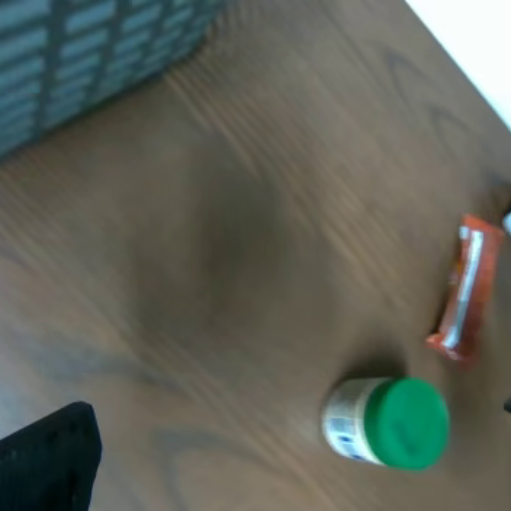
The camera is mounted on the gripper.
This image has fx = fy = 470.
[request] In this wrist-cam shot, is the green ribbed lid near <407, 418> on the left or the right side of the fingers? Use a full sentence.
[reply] The green ribbed lid near <407, 418> lies to the gripper's right.
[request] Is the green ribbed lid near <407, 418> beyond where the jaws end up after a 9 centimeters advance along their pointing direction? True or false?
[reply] true
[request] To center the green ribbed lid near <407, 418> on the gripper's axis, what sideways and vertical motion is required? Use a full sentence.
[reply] To center the green ribbed lid near <407, 418> on the tool axis, the gripper moves 6.4 centimeters to the right and 18.4 centimeters down.
